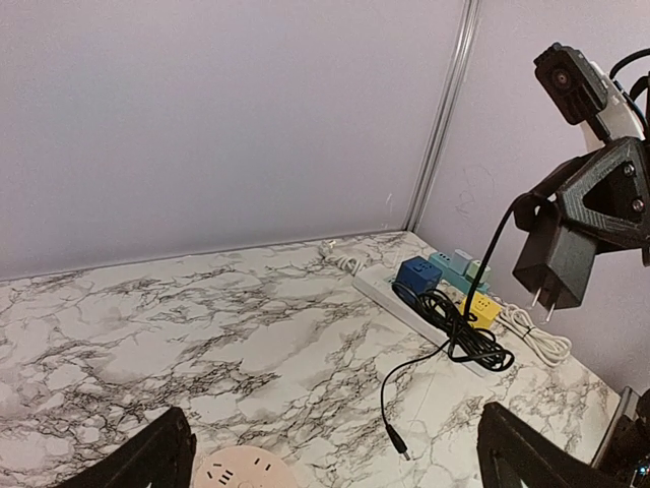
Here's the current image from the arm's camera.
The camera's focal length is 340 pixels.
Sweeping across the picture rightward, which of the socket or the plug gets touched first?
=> The socket.
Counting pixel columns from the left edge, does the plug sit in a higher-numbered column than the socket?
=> Yes.
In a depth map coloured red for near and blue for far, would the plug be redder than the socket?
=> Yes.
